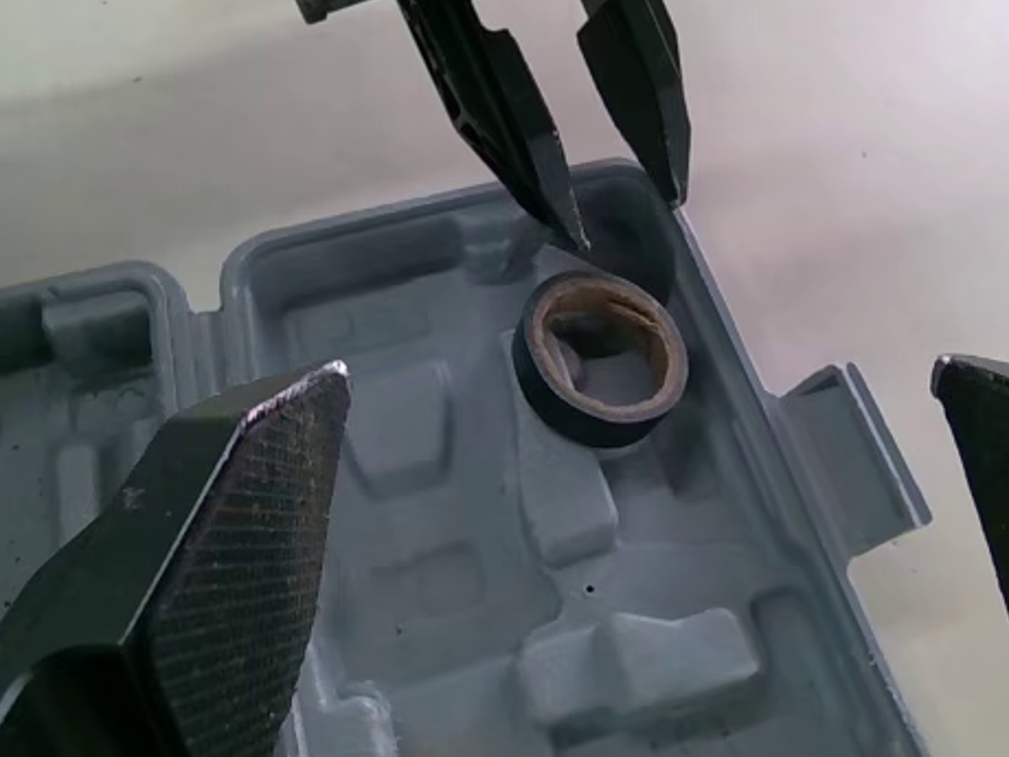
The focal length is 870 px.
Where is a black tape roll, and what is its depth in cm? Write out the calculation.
Position in the image: (604, 299)
Endpoints: (521, 321), (678, 400)
Span in the image = √((678 - 521)² + (400 - 321)²) = 176 px
True span ≈ 4.2 cm
Distance = focal length · true span / span in the image = 870 · 4.2 / 176 = 20.8 cm
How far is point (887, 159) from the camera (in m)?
0.273
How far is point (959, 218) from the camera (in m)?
0.263
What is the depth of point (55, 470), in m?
0.203
